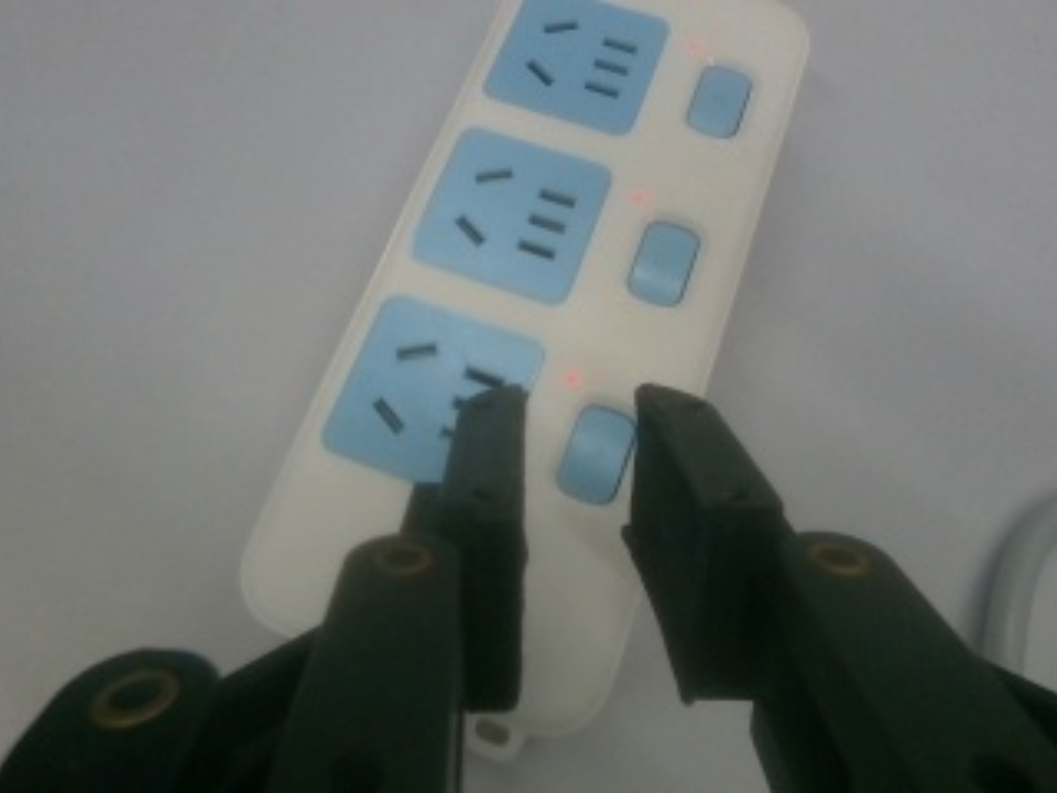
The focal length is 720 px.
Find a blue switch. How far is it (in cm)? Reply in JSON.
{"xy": [602, 431], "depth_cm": 13.5}
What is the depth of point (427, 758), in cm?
4.8
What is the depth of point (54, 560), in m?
0.16
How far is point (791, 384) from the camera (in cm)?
16.8
